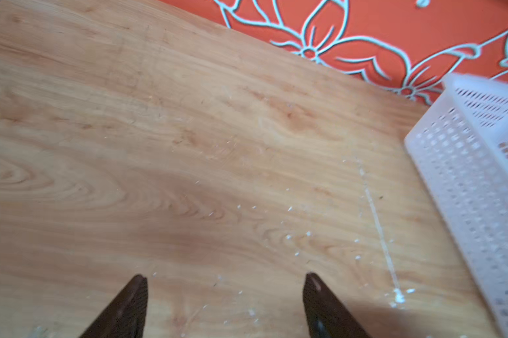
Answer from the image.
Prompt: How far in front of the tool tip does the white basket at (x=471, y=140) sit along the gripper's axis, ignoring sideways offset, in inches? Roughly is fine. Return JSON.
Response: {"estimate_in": 7}

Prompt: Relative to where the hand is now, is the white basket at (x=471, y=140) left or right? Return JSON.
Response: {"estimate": "right"}

